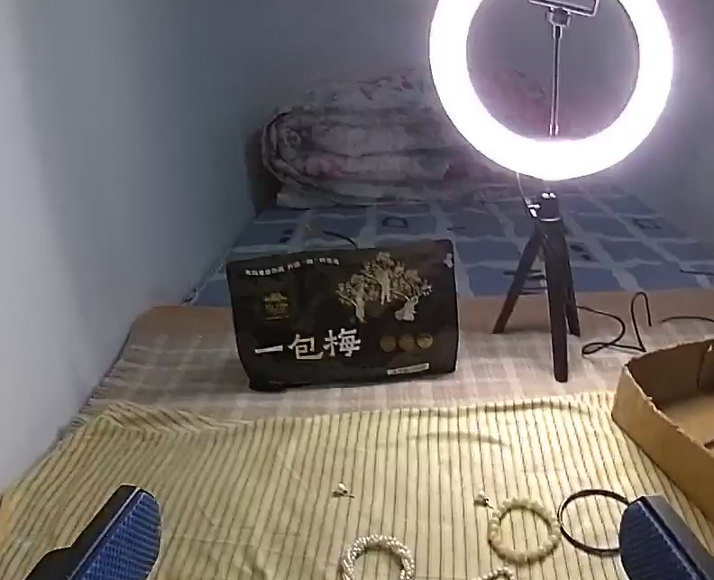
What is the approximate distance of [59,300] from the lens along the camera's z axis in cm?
56.3

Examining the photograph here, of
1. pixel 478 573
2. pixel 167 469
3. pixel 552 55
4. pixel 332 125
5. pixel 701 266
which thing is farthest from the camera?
pixel 332 125

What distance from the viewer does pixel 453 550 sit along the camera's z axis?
0.376 meters

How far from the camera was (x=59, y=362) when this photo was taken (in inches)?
21.79

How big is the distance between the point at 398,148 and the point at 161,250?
2.214ft

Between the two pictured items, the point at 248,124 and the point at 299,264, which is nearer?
the point at 299,264

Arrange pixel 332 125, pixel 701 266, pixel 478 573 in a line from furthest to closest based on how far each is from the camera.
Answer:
pixel 332 125 → pixel 701 266 → pixel 478 573

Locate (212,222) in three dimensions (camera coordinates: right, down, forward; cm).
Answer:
(-28.8, -13.7, 108.2)

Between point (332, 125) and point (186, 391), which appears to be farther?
point (332, 125)

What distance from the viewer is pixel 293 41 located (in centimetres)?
163.5

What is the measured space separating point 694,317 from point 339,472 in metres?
0.556

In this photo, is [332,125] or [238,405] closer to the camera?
[238,405]

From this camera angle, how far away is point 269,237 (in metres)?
1.189

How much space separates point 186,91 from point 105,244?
41.0 cm

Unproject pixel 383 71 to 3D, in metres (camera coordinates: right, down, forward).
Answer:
(0.063, -0.555, 1.336)

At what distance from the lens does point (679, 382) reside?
0.504 m

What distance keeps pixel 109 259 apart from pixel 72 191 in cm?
11.6

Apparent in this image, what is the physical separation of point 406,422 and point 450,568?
180 millimetres

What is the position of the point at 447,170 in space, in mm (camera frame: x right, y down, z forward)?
(218, -295, 1326)

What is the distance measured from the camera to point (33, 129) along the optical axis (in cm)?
50.7

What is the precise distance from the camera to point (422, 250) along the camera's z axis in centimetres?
56.9

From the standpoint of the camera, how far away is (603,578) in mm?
329

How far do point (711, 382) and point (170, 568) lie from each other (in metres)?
0.563
